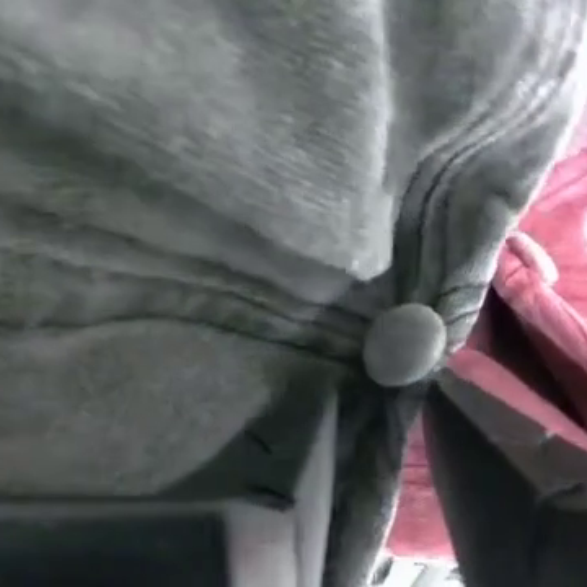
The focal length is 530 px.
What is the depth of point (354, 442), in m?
0.10
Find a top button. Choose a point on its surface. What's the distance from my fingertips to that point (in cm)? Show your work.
Where the fingertips would meet: pixel (377, 388), depth ≈ 10.9 cm
Top button: pixel (405, 348), depth ≈ 9.6 cm
Forward = object depth - fingertip depth = 9.6 - 10.9 = -1.3 cm
Right of the fingertips ≈ 0.4 cm
Down from the fingertips ≈ -1.0 cm
Straight-line distance = sqrt(forward^2 + right^2 + down^2) = sqrt((-1.3)^2 + 0.4^2 + (-1.0)^2) = 1.7 cm
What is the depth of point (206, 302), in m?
0.09
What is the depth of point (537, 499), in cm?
5.9
